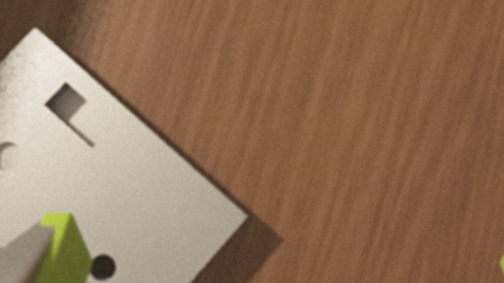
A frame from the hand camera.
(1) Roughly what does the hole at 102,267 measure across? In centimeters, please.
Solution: 1.8 centimeters
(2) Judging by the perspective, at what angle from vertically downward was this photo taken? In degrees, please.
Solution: 5 degrees
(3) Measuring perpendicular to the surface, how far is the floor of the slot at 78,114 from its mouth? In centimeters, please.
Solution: 1.4 centimeters
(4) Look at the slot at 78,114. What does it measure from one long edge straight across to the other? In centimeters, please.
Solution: 2.2 centimeters
